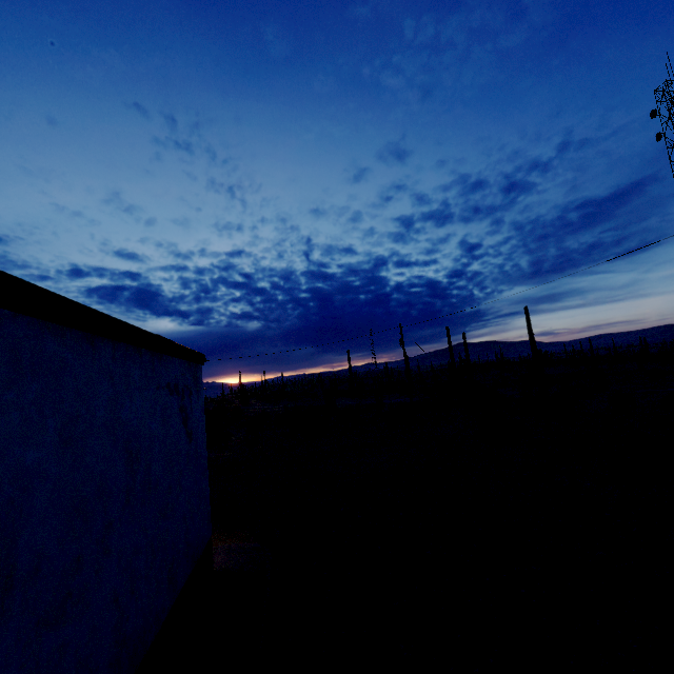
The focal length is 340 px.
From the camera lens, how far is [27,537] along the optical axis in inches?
105

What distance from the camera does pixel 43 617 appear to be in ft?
9.06

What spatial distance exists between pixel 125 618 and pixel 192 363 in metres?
4.64

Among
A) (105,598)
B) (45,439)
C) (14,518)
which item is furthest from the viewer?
(105,598)

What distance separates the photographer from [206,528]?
7.58m

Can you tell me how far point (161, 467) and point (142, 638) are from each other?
211cm

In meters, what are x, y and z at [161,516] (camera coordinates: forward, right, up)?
(5.23, -2.72, -2.79)

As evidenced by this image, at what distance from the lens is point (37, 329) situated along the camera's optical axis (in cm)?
300

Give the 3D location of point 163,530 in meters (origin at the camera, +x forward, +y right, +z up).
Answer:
(5.26, -2.70, -3.02)

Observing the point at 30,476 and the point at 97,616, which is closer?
the point at 30,476

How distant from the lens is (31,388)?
2.86m

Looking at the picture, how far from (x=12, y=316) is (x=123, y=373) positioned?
187 cm

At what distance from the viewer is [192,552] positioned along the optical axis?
646 cm

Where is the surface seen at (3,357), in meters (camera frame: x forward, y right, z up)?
(2.61, -2.58, -0.16)

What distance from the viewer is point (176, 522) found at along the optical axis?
5.80m

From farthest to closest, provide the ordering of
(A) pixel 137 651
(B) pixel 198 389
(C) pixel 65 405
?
(B) pixel 198 389 > (A) pixel 137 651 > (C) pixel 65 405

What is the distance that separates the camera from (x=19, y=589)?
2.56 meters

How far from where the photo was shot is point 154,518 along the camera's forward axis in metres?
4.96

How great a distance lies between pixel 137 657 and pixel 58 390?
3565 millimetres

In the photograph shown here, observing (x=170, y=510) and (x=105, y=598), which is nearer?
(x=105, y=598)

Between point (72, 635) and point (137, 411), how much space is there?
2411 mm

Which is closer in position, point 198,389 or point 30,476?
point 30,476

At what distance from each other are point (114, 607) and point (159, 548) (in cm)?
132
